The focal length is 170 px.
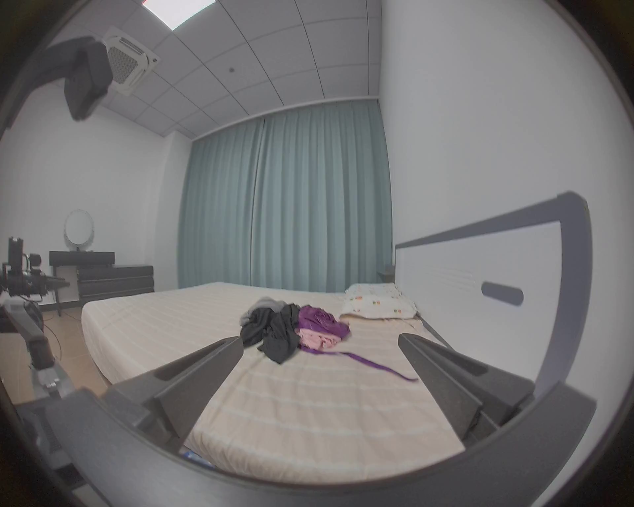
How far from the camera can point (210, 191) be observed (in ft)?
7.633

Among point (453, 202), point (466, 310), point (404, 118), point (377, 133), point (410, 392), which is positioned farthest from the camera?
point (377, 133)

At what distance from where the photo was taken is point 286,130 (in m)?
2.053

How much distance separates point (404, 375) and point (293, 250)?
5.688 ft

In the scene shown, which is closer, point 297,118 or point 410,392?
point 410,392

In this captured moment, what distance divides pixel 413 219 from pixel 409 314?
1.975ft

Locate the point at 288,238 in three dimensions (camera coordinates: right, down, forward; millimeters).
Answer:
(-333, -184, 2024)

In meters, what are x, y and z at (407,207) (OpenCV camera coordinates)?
(0.681, -0.350, 1.164)

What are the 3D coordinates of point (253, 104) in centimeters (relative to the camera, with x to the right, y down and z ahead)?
(-91.7, -217.3, 191.1)

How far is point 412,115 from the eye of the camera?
828 mm

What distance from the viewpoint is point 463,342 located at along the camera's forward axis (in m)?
0.406

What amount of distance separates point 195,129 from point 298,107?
189.2 cm

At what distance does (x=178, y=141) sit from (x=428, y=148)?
12.168 feet

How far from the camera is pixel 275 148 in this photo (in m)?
2.079

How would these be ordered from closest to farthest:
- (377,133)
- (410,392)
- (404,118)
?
1. (410,392)
2. (404,118)
3. (377,133)

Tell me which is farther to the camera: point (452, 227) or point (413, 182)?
point (413, 182)

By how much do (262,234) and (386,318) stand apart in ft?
5.699

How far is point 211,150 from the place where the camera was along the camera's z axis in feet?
7.773

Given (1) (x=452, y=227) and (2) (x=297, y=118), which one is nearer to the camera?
(1) (x=452, y=227)

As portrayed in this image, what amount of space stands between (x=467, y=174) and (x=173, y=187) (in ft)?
11.926

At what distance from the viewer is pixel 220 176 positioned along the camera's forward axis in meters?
2.286

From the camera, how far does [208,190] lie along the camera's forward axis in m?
2.338

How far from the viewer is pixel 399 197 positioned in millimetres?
1379
